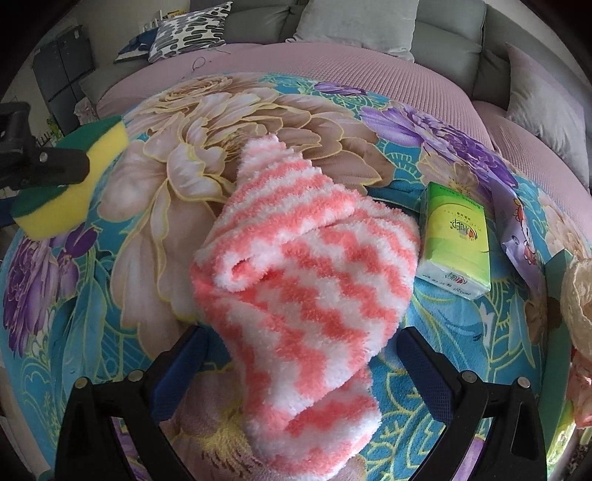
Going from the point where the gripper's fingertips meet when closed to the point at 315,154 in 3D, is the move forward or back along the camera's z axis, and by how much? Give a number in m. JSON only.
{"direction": "forward", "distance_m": 0.031}

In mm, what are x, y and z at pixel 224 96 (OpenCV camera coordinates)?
(-94, -204, 216)

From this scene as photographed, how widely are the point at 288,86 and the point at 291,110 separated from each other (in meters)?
0.080

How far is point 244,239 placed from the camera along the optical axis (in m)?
0.095

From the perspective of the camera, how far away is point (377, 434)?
79 millimetres

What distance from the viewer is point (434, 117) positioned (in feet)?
0.734

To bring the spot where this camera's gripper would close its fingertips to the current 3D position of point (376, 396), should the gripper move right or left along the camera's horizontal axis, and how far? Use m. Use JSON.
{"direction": "right", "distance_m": 0.034}

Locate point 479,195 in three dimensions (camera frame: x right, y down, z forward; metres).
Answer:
(0.157, -0.058, 0.147)

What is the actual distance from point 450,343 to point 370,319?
6.1cm

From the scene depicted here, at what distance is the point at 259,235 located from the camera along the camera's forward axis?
0.097m

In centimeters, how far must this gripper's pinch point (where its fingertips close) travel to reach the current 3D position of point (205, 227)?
8.3

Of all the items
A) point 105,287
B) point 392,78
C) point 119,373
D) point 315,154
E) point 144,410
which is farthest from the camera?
point 392,78

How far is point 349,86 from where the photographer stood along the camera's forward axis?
253 millimetres

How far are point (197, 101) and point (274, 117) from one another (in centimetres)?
12.3

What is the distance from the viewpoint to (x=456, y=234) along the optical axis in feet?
0.332

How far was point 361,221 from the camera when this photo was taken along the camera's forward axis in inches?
4.28

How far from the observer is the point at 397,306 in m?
0.085

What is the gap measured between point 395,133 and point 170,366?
0.245 meters

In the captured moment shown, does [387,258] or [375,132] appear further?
[375,132]

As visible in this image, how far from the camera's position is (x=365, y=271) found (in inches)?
3.66

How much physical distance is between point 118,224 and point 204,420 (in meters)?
0.152

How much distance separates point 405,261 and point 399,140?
0.143 m

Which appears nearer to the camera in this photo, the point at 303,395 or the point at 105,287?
the point at 303,395

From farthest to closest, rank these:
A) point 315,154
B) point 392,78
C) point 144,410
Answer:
point 392,78 → point 315,154 → point 144,410

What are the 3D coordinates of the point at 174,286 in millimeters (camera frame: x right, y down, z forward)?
(-71, 14, 115)

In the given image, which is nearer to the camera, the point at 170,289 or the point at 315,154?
the point at 170,289

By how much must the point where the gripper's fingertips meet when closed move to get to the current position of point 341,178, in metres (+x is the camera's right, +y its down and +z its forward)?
(0.027, -0.093, 0.017)
